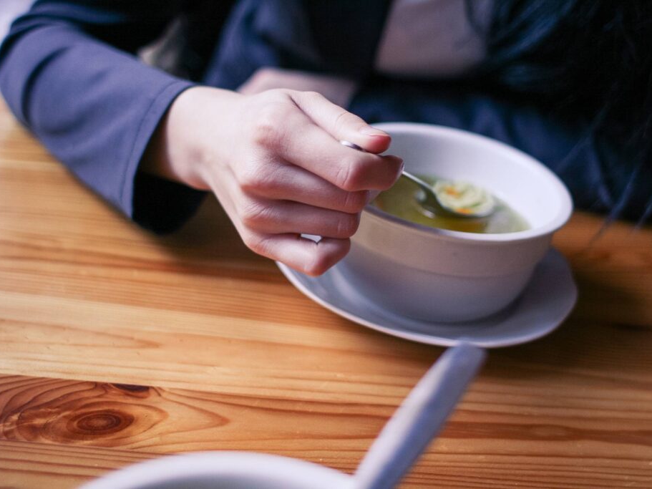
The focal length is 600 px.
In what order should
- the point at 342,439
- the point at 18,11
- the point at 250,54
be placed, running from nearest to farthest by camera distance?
the point at 342,439, the point at 250,54, the point at 18,11

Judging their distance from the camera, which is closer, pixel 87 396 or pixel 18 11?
pixel 87 396

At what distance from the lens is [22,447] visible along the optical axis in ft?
1.05

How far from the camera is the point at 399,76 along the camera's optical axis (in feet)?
2.59

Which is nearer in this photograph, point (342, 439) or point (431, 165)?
point (342, 439)

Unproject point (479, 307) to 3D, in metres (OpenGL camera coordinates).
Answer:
(0.11, -0.05, -0.44)

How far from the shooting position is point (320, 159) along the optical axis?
0.38 m

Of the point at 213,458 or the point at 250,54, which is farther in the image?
the point at 250,54

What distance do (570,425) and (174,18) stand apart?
0.78 meters

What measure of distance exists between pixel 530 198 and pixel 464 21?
32 centimetres

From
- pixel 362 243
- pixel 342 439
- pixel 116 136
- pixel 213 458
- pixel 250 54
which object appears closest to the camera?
pixel 213 458

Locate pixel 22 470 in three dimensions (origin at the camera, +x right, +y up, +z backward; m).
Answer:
(-0.16, -0.12, -0.31)

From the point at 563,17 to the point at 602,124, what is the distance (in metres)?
0.12

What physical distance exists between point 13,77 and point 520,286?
21.5 inches

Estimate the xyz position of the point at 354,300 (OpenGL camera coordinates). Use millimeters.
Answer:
(22, -43, -463)

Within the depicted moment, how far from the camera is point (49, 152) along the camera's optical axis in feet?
2.04

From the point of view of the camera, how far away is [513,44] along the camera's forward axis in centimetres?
71

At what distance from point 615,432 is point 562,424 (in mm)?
34

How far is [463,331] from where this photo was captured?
44 centimetres

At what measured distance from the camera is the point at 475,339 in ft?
1.38

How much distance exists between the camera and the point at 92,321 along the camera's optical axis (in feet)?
1.37

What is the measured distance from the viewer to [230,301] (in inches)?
18.1

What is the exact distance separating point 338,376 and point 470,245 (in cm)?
13
